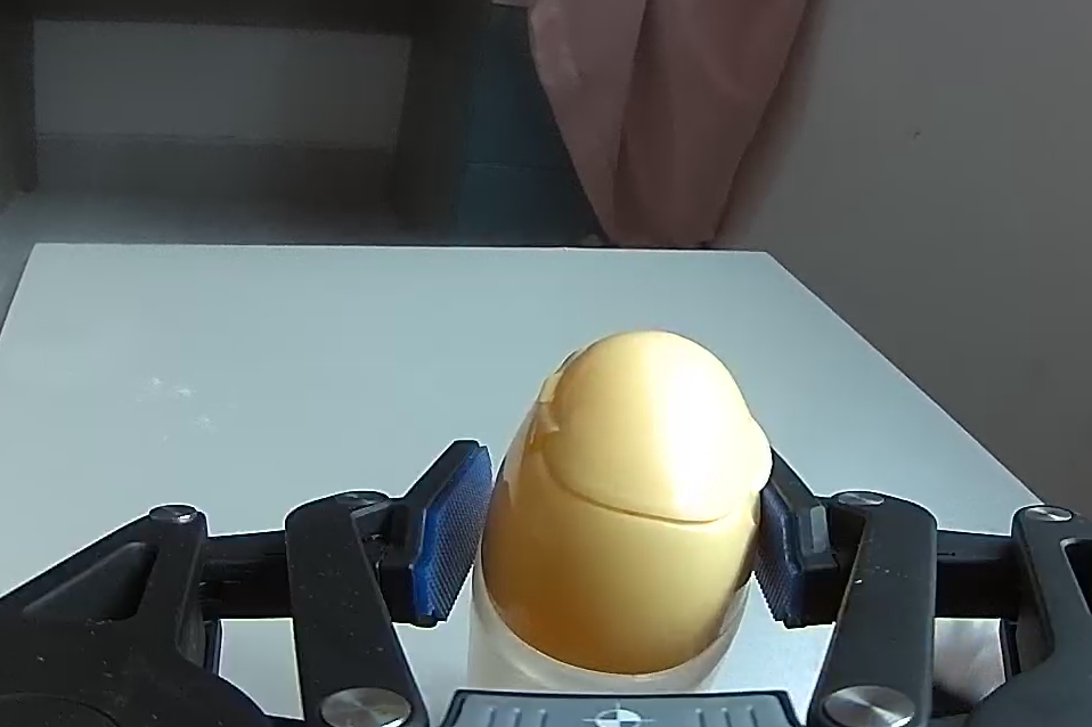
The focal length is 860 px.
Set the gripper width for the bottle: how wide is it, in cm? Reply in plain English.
Around 3.6 cm across.
